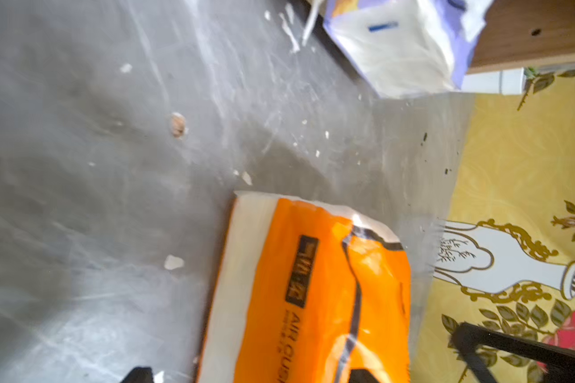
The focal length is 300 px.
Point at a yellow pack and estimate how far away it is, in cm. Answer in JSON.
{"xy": [309, 312], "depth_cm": 12.0}
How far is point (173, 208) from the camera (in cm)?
13.7
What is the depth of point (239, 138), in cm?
16.0
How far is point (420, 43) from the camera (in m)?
0.151
